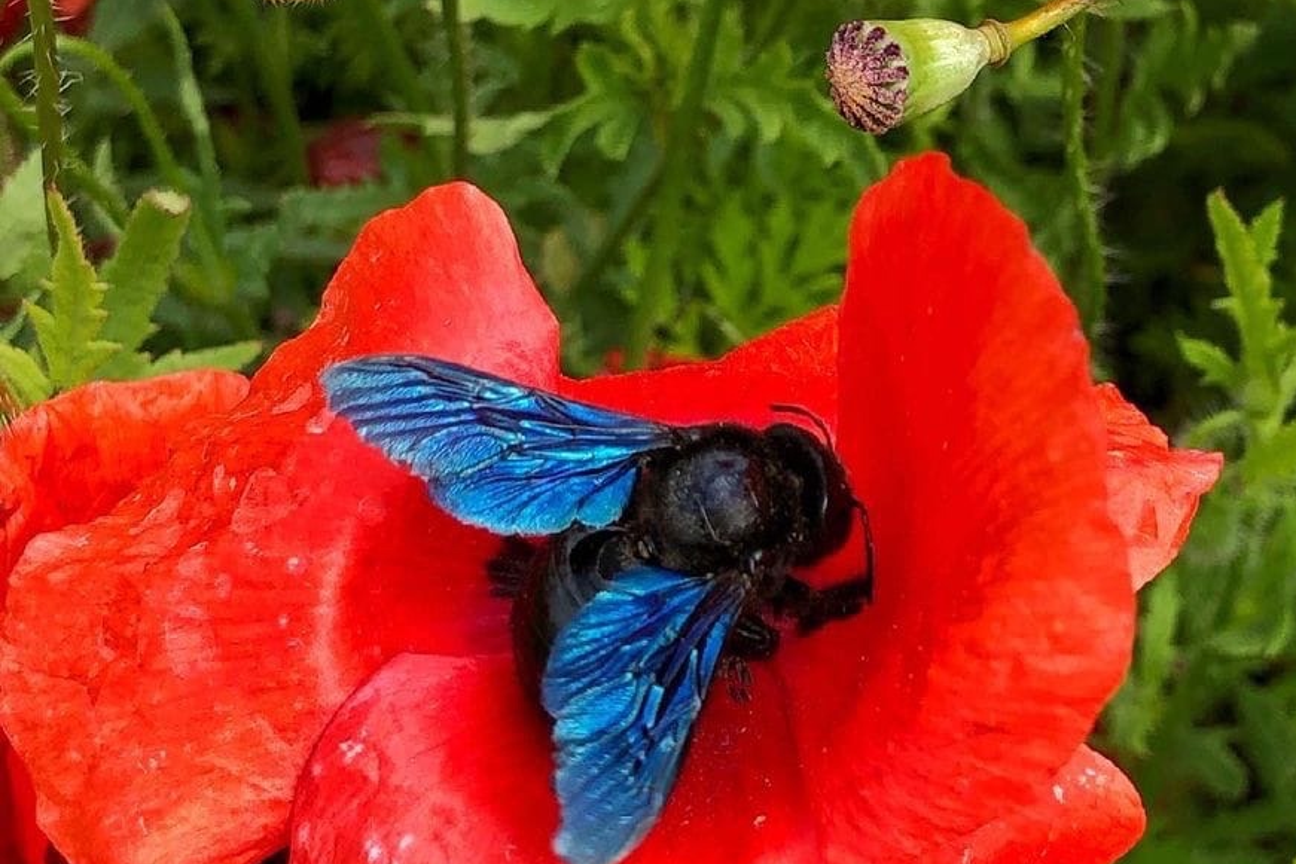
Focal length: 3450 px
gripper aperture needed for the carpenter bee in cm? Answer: 2.7
